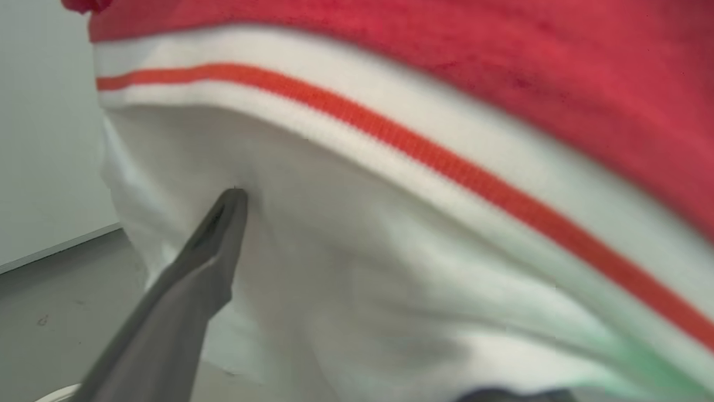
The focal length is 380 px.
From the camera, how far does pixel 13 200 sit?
52.1 centimetres

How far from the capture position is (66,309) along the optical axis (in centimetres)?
61.7

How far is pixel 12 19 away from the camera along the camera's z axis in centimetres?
39.3

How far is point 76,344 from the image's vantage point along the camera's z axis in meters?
0.582

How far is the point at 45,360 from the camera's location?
54.6 cm

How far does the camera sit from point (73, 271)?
674mm

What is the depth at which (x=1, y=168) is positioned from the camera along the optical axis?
1.578 feet

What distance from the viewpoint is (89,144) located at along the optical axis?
1.891 feet

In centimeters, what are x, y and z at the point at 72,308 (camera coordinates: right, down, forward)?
(-50.4, 19.4, 62.2)

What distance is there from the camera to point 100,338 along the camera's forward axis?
23.77 inches
